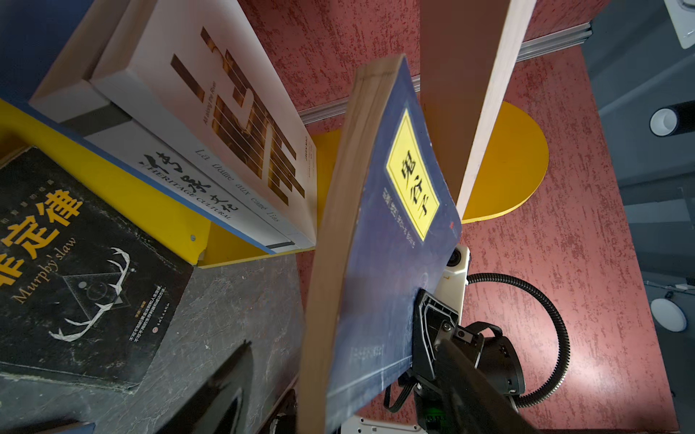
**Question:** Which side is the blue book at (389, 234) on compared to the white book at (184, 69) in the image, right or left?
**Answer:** Right.

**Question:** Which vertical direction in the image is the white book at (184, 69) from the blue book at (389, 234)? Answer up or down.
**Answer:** Up.

